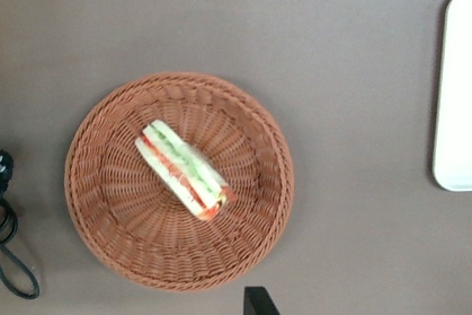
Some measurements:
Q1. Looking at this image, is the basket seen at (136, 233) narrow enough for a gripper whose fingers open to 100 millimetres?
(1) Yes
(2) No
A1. 2

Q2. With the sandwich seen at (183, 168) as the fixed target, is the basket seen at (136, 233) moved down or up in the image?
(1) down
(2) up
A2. 2

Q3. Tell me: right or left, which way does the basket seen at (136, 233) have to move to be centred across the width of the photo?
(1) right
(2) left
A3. 1

